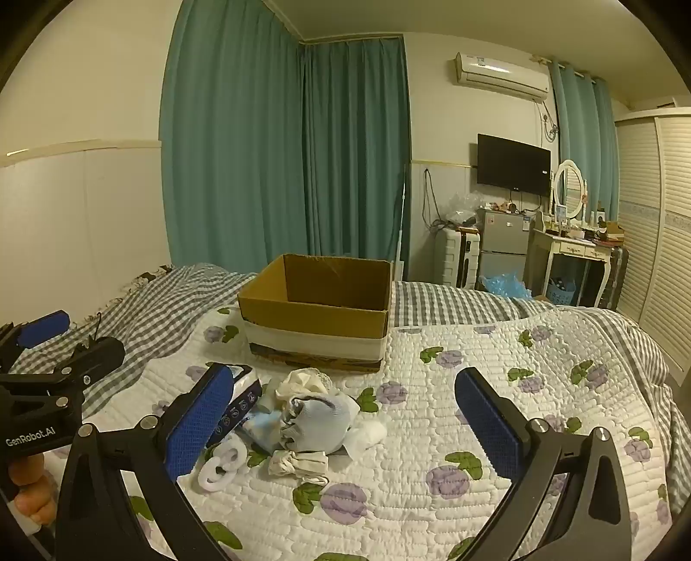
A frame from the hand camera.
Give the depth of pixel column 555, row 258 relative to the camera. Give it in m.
1.78 metres or so.
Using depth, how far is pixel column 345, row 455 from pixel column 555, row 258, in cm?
My estimate is 243 centimetres.
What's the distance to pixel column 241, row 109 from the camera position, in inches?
About 46 inches from the camera.
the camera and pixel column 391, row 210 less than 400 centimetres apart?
yes
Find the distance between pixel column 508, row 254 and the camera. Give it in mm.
1705 millimetres or so.
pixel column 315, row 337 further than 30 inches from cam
no
